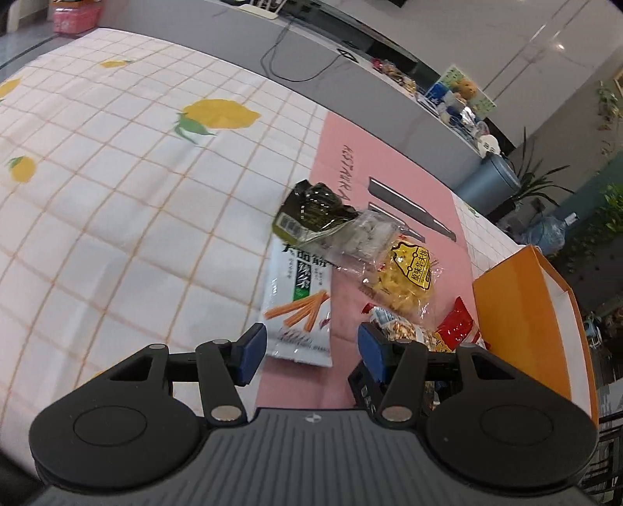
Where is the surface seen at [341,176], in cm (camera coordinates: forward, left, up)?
(36.1, -3.4, 10.8)

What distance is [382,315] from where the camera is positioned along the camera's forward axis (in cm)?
23.4

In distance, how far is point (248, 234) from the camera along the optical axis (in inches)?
9.78

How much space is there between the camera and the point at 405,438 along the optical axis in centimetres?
5.3

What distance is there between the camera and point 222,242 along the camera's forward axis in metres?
0.232

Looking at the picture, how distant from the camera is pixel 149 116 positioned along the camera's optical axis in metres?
0.260

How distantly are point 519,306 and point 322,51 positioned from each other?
1340 mm

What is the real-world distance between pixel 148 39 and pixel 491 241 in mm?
781

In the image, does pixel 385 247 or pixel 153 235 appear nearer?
pixel 153 235

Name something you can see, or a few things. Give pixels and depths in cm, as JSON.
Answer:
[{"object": "lemon-print checked cloth", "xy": [116, 195], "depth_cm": 20.1}, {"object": "white bag", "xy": [299, 300], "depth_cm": 22.7}]

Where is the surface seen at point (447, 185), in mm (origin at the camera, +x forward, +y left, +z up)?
(1588, -802, 455)

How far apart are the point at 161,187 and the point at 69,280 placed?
11.6cm

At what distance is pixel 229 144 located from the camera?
0.295 m

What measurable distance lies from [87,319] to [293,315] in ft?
0.501

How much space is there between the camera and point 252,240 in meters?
0.247

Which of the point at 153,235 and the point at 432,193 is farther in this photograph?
the point at 432,193

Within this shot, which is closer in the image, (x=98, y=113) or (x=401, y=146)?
(x=98, y=113)

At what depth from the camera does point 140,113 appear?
0.255 metres
